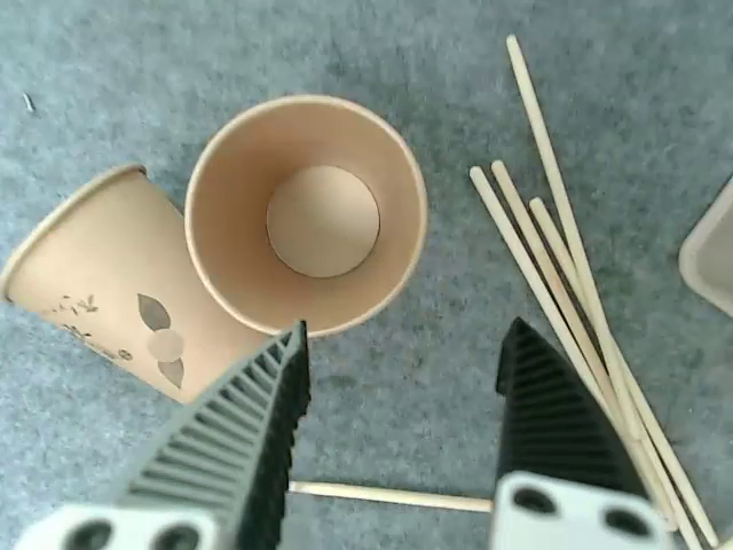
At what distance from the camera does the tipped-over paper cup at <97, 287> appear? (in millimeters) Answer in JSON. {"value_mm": 177}
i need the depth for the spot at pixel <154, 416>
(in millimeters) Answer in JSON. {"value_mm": 258}
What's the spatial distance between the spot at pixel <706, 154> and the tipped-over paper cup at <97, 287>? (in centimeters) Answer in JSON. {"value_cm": 26.9}
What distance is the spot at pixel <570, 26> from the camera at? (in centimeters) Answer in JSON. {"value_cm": 24.3}
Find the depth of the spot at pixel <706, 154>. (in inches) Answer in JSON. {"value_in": 9.7}
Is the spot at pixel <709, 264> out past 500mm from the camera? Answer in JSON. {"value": false}
